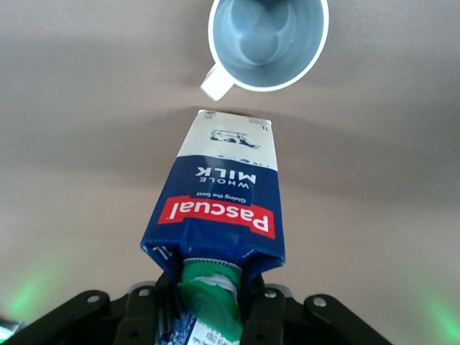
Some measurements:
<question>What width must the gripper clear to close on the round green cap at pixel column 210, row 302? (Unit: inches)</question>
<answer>roughly 1.0 inches</answer>
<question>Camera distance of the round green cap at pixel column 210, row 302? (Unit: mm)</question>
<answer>roughly 115 millimetres</answer>
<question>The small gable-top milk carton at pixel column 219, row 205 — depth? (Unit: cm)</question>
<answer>roughly 13.7 centimetres</answer>
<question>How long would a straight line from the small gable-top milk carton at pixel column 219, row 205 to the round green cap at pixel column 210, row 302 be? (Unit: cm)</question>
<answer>roughly 4.4 centimetres</answer>
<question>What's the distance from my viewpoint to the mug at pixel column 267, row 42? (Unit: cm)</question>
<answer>roughly 27.6 centimetres</answer>
